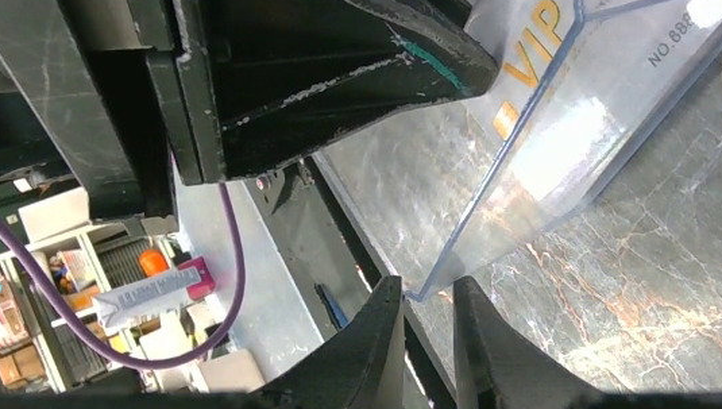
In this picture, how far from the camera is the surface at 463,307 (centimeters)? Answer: Estimated at 11.3 cm.
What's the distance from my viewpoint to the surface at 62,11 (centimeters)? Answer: The depth is 8.0 cm.
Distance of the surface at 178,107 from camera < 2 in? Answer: No
